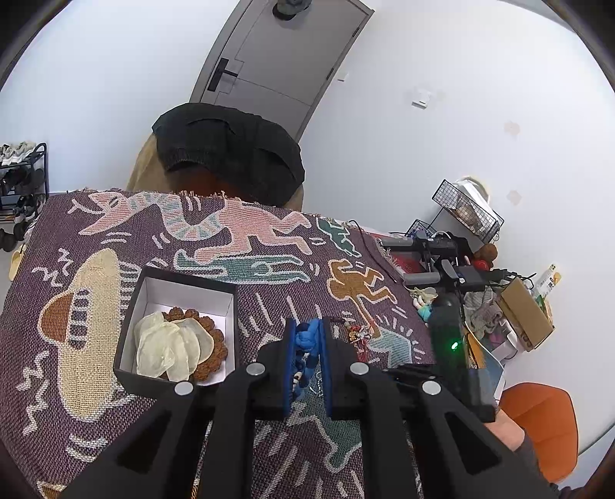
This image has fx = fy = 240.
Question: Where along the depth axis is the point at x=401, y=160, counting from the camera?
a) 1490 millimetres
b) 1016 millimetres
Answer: b

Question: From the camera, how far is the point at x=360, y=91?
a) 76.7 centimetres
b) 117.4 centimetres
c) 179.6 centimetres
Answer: b

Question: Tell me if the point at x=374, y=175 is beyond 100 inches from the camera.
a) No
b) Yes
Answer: a

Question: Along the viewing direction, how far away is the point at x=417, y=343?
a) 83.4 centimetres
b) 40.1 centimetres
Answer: b

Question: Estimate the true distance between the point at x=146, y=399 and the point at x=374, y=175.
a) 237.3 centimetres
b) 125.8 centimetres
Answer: b

